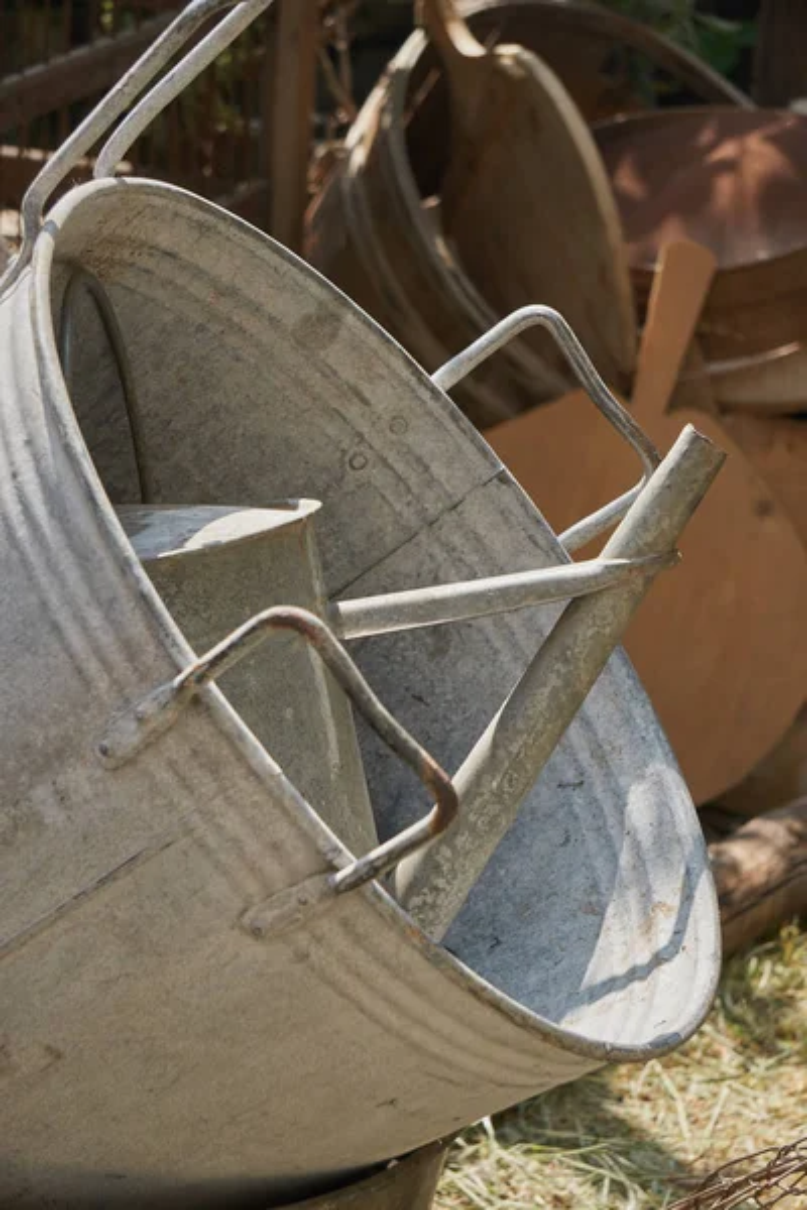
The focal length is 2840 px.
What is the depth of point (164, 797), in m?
1.55
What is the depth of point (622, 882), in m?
1.99
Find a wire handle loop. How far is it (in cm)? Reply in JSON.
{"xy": [346, 678], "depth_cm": 153.9}
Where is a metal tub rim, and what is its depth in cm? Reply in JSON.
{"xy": [218, 704], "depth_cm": 153.0}
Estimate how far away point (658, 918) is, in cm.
194.1
